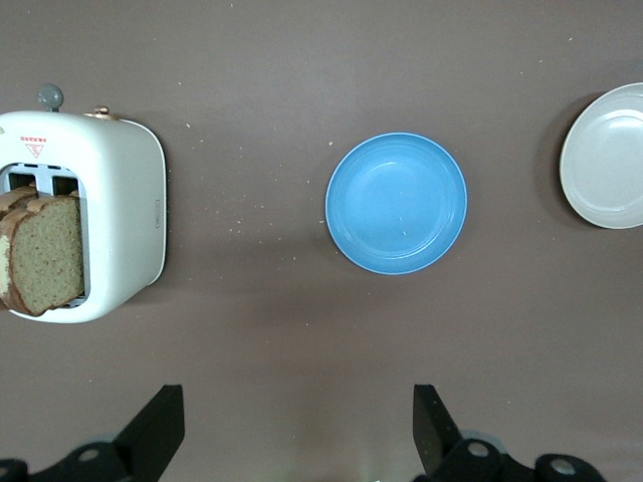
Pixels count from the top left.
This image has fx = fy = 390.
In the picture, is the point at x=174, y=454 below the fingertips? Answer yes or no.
yes

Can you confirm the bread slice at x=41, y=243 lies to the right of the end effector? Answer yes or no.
no

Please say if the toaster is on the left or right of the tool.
left

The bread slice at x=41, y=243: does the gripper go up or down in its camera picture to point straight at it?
up

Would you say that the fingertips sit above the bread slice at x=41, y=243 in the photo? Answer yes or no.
no

